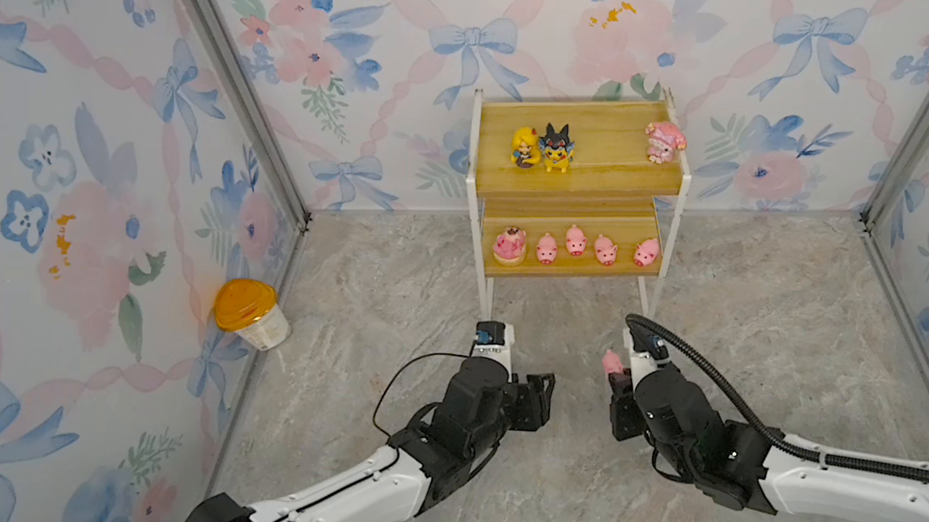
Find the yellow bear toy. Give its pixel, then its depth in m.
(527, 148), 0.802 m
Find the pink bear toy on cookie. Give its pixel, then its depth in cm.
(510, 246), 92.7 cm
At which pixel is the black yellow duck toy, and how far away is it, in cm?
(557, 148), 77.9 cm
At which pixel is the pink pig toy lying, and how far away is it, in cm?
(605, 252), 93.0 cm
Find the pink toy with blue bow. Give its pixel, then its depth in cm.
(665, 139), 78.8 cm
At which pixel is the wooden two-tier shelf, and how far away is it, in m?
(588, 189), 0.803 m
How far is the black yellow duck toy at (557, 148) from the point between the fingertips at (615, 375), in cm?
32.5
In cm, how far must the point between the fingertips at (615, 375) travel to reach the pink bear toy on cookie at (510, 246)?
25.5
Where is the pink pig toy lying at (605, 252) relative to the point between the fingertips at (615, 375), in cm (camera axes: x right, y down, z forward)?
-0.6, -17.7, 8.2
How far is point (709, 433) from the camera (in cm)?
63.8
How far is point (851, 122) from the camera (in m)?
1.108
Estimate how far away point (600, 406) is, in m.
0.970
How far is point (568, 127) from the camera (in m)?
0.784
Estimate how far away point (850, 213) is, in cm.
127.0
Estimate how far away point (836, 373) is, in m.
1.012
